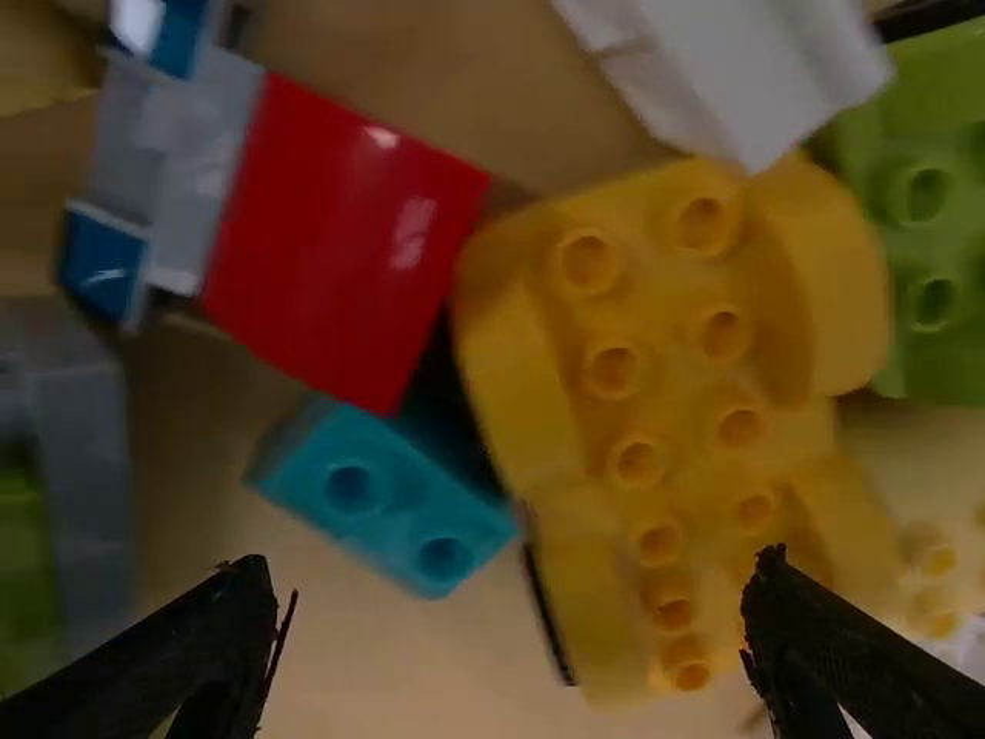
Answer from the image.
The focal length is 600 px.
On which side, left or right, of the fingers is the blue block located at (340, 465)? Answer in a sentence.
Answer: Relative to the end effector, the blue block located at (340, 465) falls on the left.
Point the gripper at the blue block located at (340, 465): going by the camera picture, up or down? Answer in a sentence.
Answer: In the camera picture, the jaws need to travel toward the blue block located at (340, 465) by going up.
